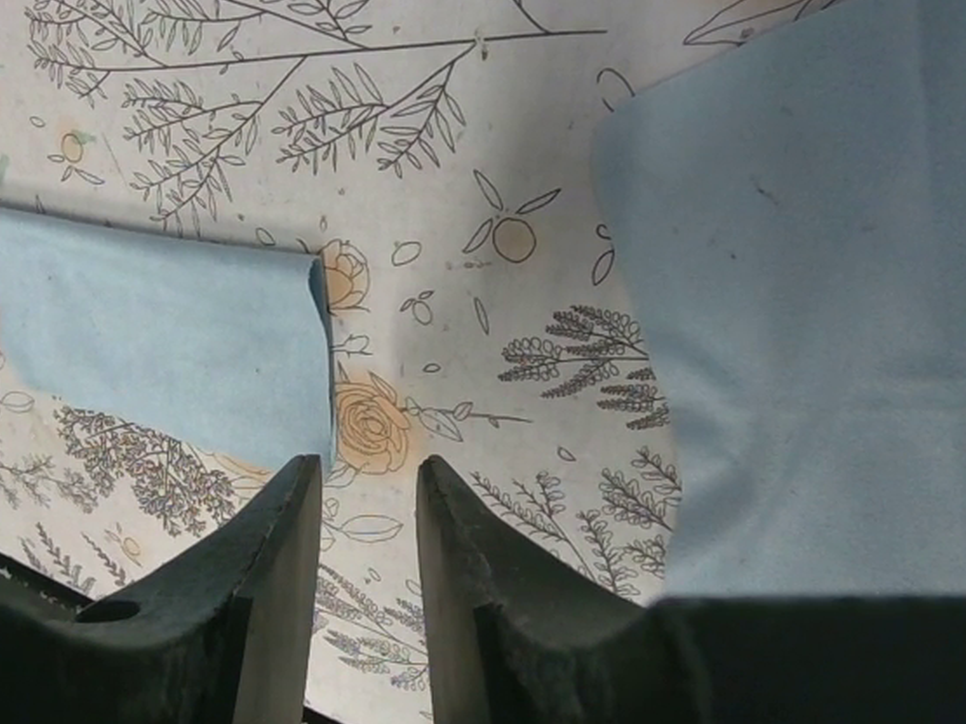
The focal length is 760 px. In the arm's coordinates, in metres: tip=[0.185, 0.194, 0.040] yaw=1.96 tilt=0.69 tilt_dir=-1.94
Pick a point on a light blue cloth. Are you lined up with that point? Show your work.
Light blue cloth: pixel (166, 329)
Where the gripper would land, going straight down: (448, 400)
Gap right in the picture ≈ -0.089 m
Gap up in the picture ≈ 0.003 m
Picture right, in the arm's axes = (cos(yaw), sin(yaw)) = (cos(1.96), sin(1.96)) = (-0.379, 0.925)
Picture up, in the arm's axes = (-sin(yaw), cos(yaw)) = (-0.925, -0.379)
Move = gap right * picture right + gap up * picture up = -0.089 * (-0.379, 0.925) + 0.003 * (-0.925, -0.379) = (0.031, -0.083) m
Target = tip + move = (0.185, 0.194) + (0.031, -0.083) = (0.216, 0.111) m
Length of the move = sqrt(0.031^2 + (-0.083)^2) = 0.089 m
Lined up (within 0.02 m)? 0.089 >= 0.02, so no
